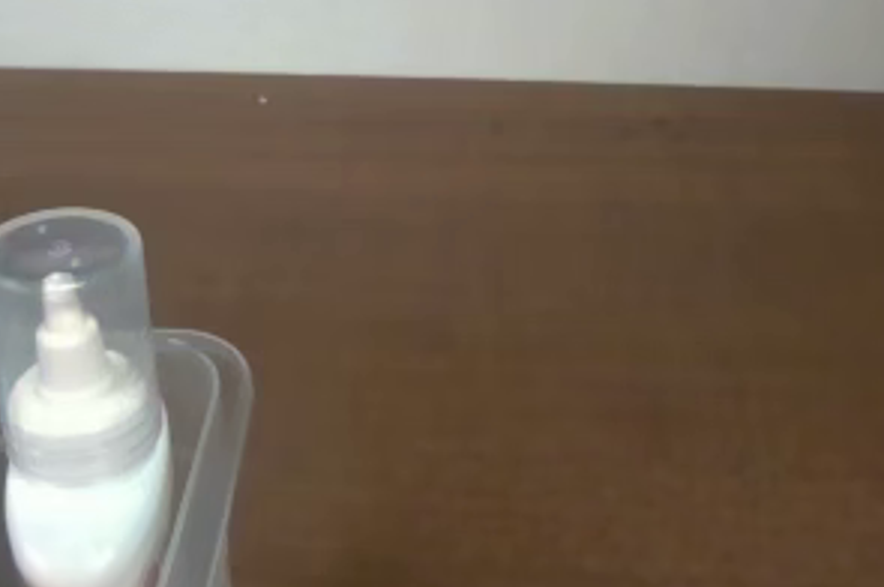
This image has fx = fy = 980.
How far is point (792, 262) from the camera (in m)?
0.446
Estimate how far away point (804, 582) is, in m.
0.292
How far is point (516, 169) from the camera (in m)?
0.524
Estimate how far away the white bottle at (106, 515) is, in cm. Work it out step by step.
True size ≈ 3.0 cm
Edges: (7, 515), (169, 515)
Size in the image = 169 - 7 = 162 px
Distance from the camera = focal length × true size / size in the image = 980 × 3.0 / 162 = 18.1 cm
